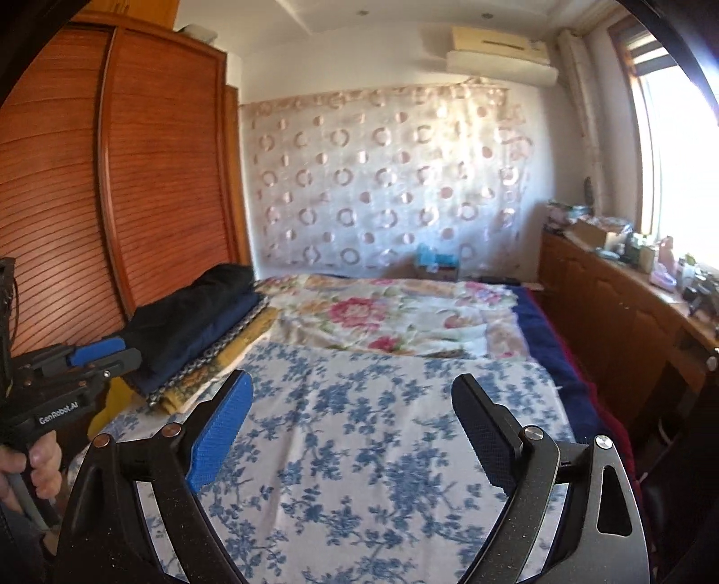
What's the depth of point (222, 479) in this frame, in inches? Close to 9.8 in.
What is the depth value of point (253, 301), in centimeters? Somewhere near 51.0 cm.
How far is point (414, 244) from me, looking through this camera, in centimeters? The camera is 206.1 cm from point (414, 244).
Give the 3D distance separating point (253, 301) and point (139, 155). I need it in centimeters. The distance is about 80.8 cm.
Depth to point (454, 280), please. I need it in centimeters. About 179.3 cm from the camera.
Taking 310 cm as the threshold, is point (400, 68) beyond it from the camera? No.
